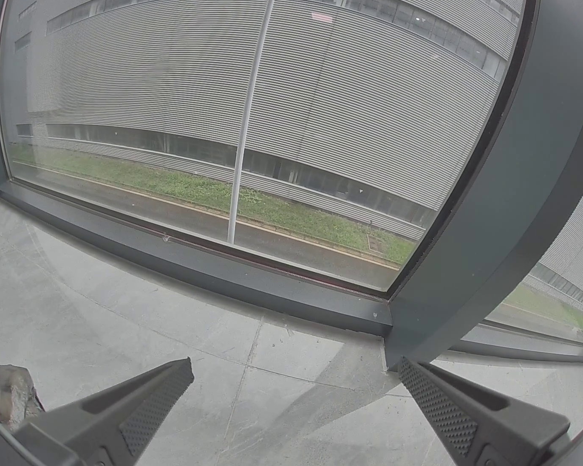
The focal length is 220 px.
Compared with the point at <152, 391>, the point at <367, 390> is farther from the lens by 27.0 centimeters.
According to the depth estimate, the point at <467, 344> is 40.7 centimeters from the camera.
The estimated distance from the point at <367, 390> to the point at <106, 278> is 55.7 centimeters.
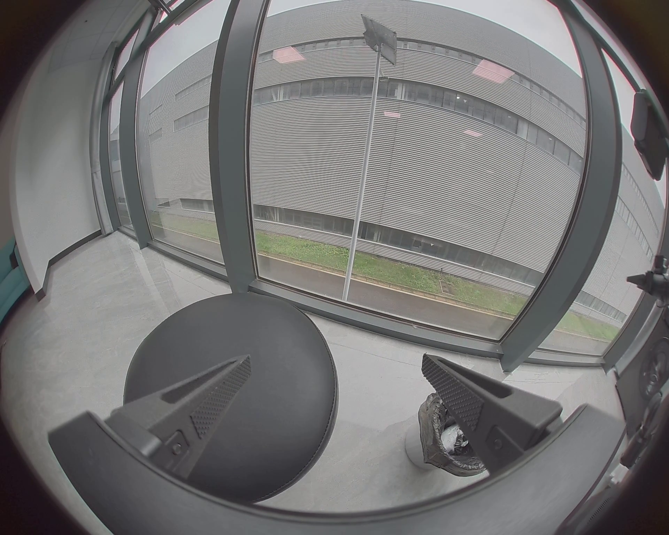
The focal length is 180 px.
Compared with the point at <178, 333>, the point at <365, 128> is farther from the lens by 23.5 centimeters.
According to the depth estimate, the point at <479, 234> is 42.7 centimeters from the camera.
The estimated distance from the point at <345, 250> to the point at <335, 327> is 27.2 centimeters.
